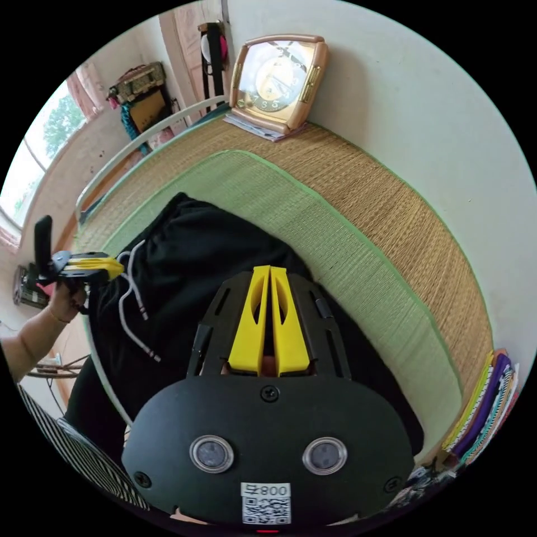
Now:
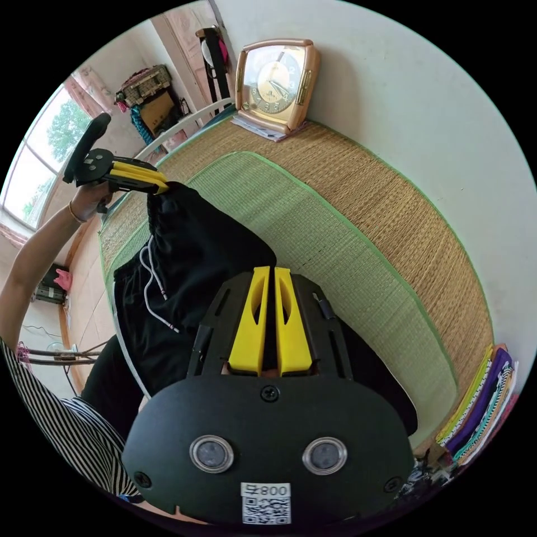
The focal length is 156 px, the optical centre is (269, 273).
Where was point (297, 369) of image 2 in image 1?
on the gripper
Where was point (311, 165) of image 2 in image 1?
[314, 169]
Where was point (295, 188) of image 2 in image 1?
[298, 193]
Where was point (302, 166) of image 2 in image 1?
[305, 169]
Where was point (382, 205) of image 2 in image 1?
[393, 216]
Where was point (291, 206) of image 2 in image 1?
[295, 213]
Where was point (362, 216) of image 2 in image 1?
[374, 228]
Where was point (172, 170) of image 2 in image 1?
[154, 170]
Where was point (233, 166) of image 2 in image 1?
[224, 166]
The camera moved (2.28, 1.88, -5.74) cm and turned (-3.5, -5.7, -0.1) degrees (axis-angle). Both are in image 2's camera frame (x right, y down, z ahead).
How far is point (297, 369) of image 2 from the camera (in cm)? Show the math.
In image 1: it moves with the camera, so can't triangulate
Depth by eye ≈ 5.9 cm
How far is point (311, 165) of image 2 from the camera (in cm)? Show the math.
In image 1: (314, 169)
Lens distortion: too large to triangulate
Depth by eye ≈ 30.6 cm
